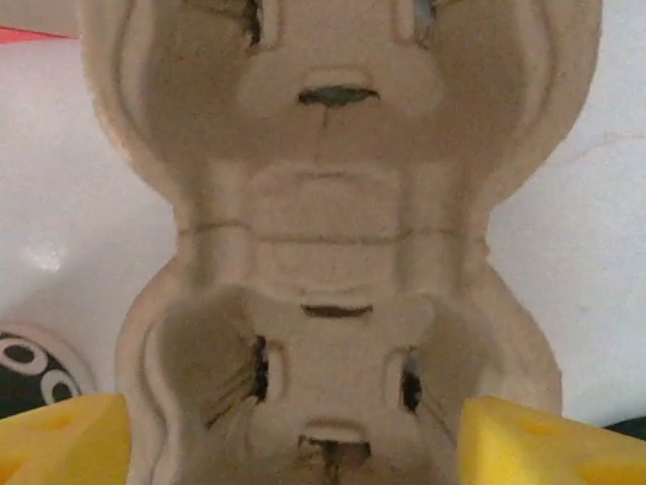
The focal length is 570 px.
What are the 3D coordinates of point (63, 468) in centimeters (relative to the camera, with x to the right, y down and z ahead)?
(-3.2, 2.8, 6.8)

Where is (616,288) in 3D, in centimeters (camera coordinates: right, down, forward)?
(9.5, 1.5, 19.1)

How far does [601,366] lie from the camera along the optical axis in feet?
0.651

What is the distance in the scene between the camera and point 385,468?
18.2 cm

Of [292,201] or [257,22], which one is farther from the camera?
[257,22]

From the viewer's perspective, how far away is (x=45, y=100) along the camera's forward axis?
189 mm

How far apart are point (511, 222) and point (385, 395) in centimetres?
6.8

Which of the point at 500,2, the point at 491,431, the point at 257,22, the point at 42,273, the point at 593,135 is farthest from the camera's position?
the point at 42,273

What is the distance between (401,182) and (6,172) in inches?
5.94

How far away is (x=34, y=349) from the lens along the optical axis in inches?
7.79

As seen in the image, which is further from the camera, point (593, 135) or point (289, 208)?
point (593, 135)

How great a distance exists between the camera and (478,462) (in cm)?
8.9

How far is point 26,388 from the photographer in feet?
0.594

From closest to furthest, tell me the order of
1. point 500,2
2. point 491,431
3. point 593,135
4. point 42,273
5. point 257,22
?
point 491,431 < point 500,2 < point 257,22 < point 593,135 < point 42,273

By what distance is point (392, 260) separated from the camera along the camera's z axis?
126mm

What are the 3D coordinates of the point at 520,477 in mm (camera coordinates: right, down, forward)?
(25, 29, 74)

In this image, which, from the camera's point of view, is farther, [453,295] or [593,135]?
[593,135]

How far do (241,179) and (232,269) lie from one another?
0.92 inches

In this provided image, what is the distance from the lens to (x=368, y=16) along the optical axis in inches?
6.03

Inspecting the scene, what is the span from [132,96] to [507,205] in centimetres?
12.1

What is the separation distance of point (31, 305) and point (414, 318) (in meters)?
0.144

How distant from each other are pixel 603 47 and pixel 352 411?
134 mm

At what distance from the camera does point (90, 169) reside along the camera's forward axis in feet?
0.639
